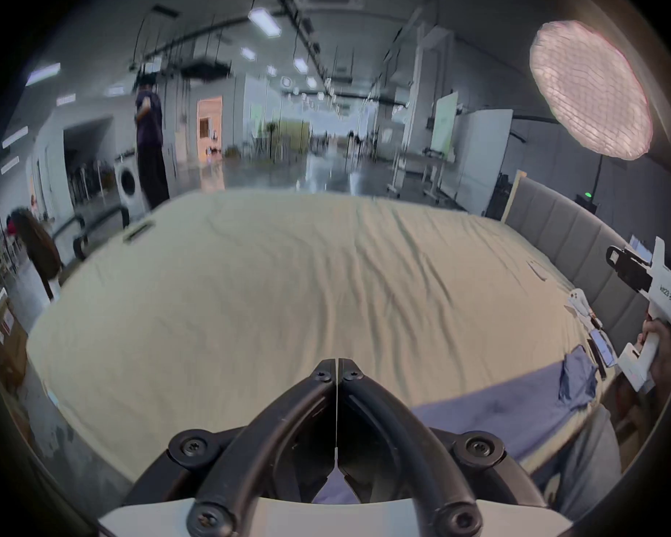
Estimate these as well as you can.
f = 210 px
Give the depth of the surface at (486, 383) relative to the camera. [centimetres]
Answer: 25
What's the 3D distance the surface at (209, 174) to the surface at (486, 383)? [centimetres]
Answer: 522
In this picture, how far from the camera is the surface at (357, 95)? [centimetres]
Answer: 516
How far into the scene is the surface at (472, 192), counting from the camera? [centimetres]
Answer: 269
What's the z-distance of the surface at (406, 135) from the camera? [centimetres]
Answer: 495
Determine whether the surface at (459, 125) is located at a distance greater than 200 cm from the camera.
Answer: yes
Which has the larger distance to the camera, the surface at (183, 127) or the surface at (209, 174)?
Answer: surface at (183, 127)
